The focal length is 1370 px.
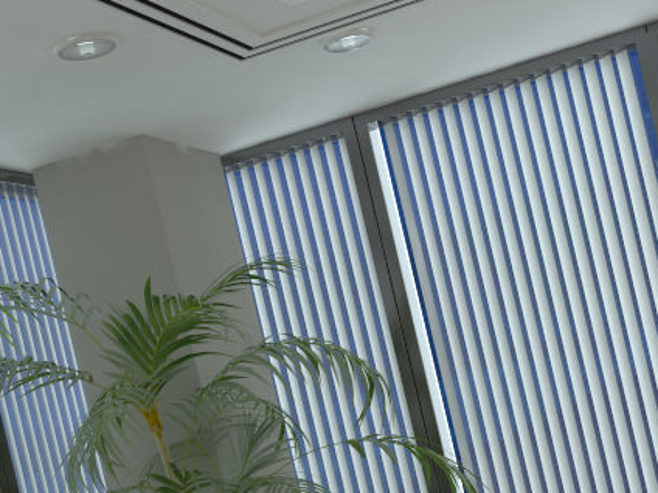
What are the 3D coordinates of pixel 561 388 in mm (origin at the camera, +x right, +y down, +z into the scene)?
(1148, 696, 6703)

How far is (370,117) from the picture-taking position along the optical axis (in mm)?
7027

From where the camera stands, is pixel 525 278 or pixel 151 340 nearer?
pixel 151 340

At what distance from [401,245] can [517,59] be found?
109cm

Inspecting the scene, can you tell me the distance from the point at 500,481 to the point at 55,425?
2.20 m

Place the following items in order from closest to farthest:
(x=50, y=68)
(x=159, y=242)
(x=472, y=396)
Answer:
1. (x=50, y=68)
2. (x=159, y=242)
3. (x=472, y=396)

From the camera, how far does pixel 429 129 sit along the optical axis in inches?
278

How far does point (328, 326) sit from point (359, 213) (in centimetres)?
60

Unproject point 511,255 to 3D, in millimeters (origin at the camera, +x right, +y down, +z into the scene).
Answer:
(910, 40, 6846)

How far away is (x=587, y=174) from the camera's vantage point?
22.2 feet

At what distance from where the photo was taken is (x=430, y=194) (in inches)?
278

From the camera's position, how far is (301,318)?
7282 mm

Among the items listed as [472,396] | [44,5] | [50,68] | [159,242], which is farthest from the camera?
[472,396]

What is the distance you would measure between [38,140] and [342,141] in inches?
64.4

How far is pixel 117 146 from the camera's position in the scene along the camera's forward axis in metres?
6.57

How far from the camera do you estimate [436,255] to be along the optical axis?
6.96 meters

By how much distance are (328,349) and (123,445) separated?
177 cm

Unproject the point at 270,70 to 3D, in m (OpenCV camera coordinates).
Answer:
(-0.24, -0.73, 5.96)

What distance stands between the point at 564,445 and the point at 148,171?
238 cm

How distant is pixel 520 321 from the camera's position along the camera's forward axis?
6.84 metres

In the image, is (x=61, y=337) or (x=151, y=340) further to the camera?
(x=61, y=337)

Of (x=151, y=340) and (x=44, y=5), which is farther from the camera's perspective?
(x=151, y=340)

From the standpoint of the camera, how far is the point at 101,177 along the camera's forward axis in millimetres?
6598
